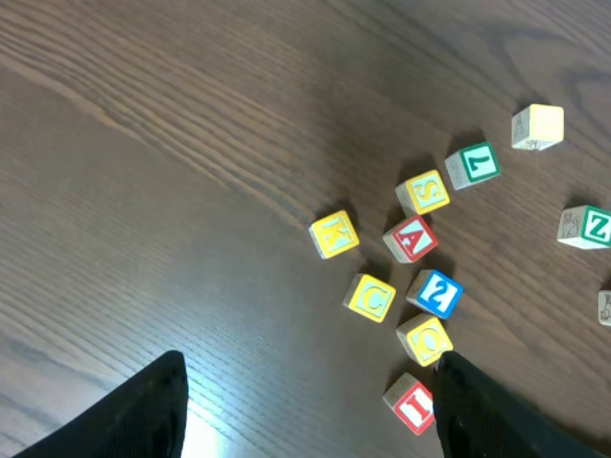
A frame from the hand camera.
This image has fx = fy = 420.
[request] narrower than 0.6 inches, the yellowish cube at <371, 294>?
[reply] No.
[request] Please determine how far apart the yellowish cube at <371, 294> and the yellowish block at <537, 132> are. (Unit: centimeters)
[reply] Estimated: 20.0 centimeters.
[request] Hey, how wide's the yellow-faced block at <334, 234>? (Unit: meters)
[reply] I'd estimate 0.032 meters.
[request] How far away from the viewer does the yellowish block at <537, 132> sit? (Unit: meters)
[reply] Roughly 0.351 meters from the viewpoint.
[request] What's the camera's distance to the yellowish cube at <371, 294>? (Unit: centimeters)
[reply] Maybe 32.6 centimeters.
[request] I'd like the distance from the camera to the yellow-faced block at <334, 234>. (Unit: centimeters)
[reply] Looks like 32.9 centimeters.
